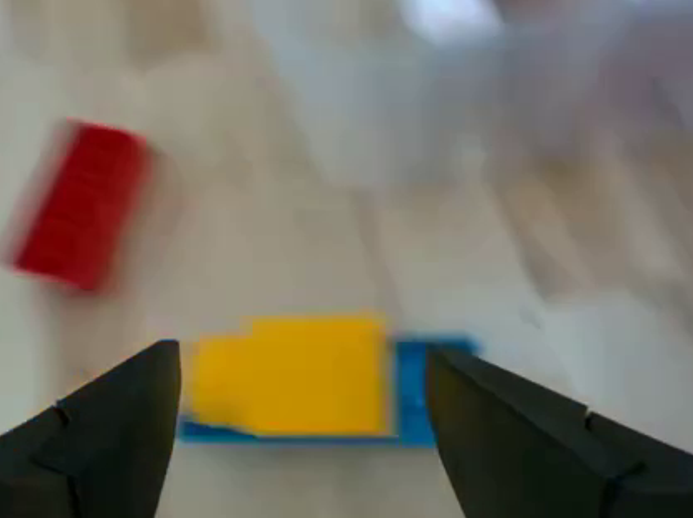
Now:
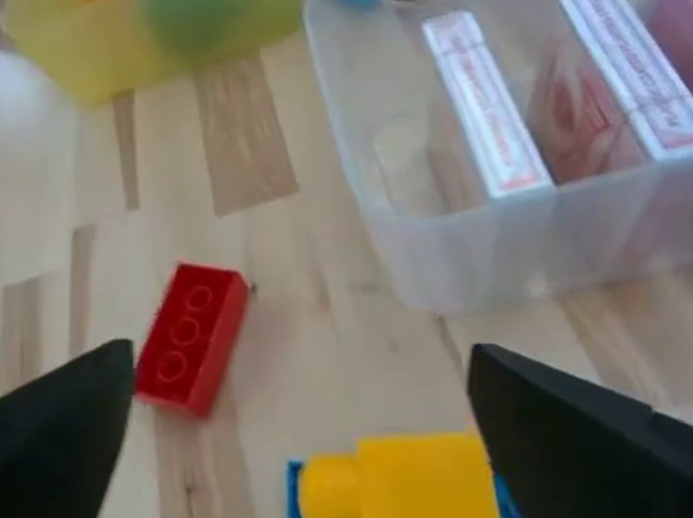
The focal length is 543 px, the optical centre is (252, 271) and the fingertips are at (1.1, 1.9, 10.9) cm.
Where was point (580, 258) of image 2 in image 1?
[522, 128]
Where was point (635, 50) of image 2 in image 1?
out of view
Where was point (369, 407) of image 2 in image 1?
[273, 290]
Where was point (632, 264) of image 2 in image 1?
[579, 144]
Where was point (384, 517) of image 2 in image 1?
[271, 401]
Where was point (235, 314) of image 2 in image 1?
[133, 183]
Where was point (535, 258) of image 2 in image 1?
[472, 124]
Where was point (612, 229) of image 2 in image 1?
[560, 92]
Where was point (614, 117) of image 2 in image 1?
out of view
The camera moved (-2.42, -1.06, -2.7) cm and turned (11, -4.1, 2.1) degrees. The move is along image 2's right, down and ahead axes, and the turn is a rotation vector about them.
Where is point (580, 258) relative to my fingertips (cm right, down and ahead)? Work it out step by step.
Same point in image 1: (522, 128)
Lens distortion: small
With the camera's turn undone = (522, 128) rotated by (-11, 4.1, -2.1) degrees = (559, 222)
Shift in y = 222 − 258 = -36 px
Pixels from centre = 222 − 271 = -49 px
Depth = (focal length × move down − pixels from centre × move ahead) / shift = (543 × (-1.06) − (-49) × (-2.7)) / (-36) = (-575.58 − 132.3) / (-36) = -707.88 / (-36) = 19.7 cm
Right of the camera = (x − centre x) × depth / focal length = (580 − 252) × 19.7 / 543 = 11.9 cm
Down from the camera = (y − centre y) × depth / focal length = (258 − 271) × 19.7 / 543 = -0.5 cm
From the fingertips = (right, down, depth) − fingertips = (11.9, -0.5, 19.7) − (1.1, 1.9, 10.9) = (10.8, -2.4, 8.8) cm
Would closing now pinch that exact spot? no
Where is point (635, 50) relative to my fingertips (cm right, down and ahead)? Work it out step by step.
Same point in image 1: out of view, so can't triangulate
Depth ≈ 18.0 cm
Right of the camera ≈ 12.9 cm
Down from the camera ≈ -7.4 cm
From the fingertips = (right, down, depth) − fingertips = (12.9, -7.4, 18.0) − (1.1, 1.9, 10.9) = (11.8, -9.3, 7.1) cm
Would closing now pinch that exact spot? no
